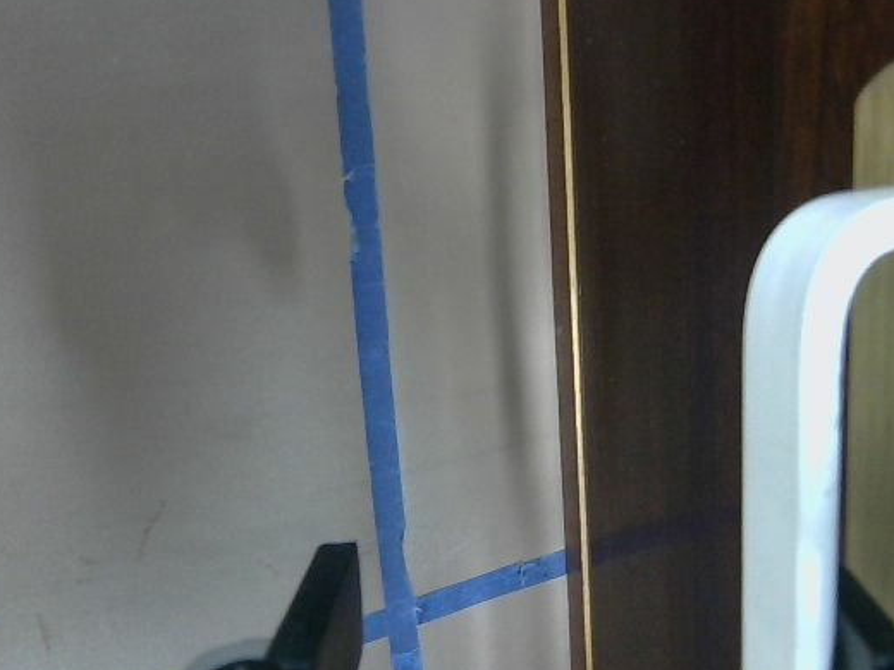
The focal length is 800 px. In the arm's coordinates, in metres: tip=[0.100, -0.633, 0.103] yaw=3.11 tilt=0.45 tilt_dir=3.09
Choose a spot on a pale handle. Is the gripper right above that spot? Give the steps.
Pale handle: pixel (820, 251)
Spot straight below the gripper: (398, 426)
Gap right in the picture: about 0.021 m
Gap up in the picture: about 0.066 m
Picture right, in the arm's axes = (cos(yaw), sin(yaw)) = (cos(3.11), sin(3.11)) = (-1.000, 0.032)
Picture up, in the arm's axes = (-sin(yaw), cos(yaw)) = (-0.032, -1.000)
Move = gap right * picture right + gap up * picture up = 0.021 * (-1.000, 0.032) + 0.066 * (-0.032, -1.000) = (-0.023, -0.065) m
Goal = tip + move = (0.100, -0.633) + (-0.023, -0.065) = (0.077, -0.698) m
Distance to move = sqrt((-0.023)^2 + (-0.065)^2) = 0.069 m
Lined up (within 0.02 m)? 0.069 >= 0.02, so no
